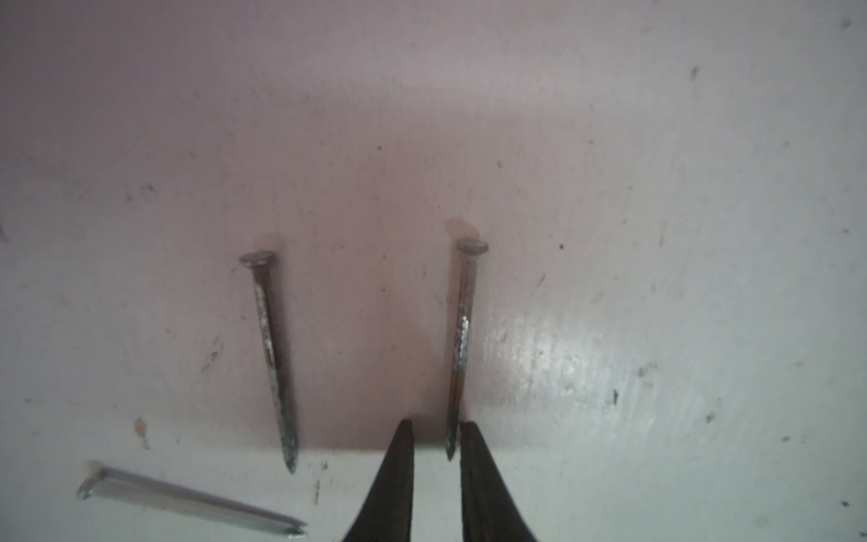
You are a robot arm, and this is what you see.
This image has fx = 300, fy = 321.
The nail at column 471, row 247 is located two inches from the end effector's fingertips.
